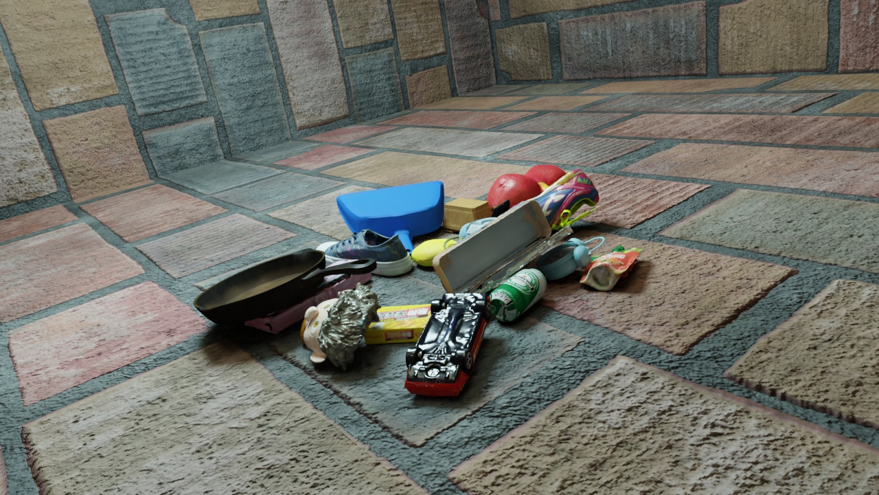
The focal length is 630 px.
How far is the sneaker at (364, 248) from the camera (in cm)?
123.5
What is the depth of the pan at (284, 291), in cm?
103.2
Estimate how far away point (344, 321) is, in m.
0.885
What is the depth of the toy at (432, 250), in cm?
120.1
